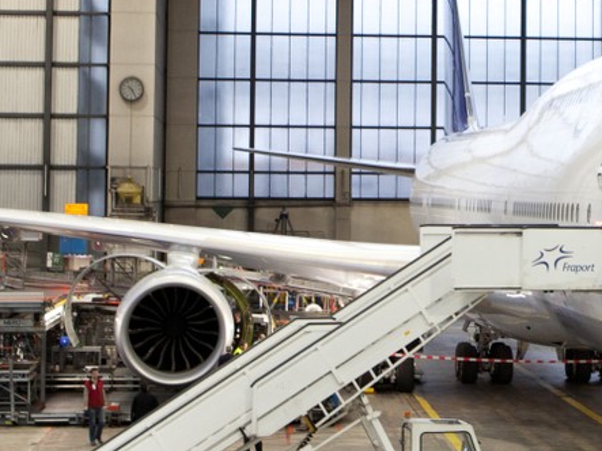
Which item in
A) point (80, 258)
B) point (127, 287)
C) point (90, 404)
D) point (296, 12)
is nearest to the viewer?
point (90, 404)

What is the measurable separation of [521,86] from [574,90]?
86.7 feet

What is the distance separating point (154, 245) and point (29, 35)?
1932 cm

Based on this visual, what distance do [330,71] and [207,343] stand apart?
25.1m

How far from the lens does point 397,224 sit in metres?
45.5

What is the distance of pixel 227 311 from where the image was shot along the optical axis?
68.1ft

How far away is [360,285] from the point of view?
26.2 metres

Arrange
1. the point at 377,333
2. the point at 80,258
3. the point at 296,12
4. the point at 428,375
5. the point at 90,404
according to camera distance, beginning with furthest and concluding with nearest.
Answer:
the point at 296,12, the point at 80,258, the point at 428,375, the point at 90,404, the point at 377,333

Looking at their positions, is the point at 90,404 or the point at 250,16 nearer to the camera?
the point at 90,404

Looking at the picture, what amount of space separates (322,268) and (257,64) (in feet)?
78.2

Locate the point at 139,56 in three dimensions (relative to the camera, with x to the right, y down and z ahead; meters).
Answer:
(-4.44, -4.70, 40.81)

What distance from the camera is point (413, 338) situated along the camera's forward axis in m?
13.7

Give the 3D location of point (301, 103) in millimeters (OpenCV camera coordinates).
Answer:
(10, -3835, 45833)

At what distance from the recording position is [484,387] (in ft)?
89.7

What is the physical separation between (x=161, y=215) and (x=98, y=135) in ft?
12.1

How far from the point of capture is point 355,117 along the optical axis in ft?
150

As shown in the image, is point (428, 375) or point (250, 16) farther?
point (250, 16)

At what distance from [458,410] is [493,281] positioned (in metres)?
10.7

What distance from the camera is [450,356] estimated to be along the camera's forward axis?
3546 centimetres

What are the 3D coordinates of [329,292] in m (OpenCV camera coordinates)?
(0.57, 1.33, 28.82)

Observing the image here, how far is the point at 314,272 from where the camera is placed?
23693mm

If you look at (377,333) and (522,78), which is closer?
(377,333)

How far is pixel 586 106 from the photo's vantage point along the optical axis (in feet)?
59.5
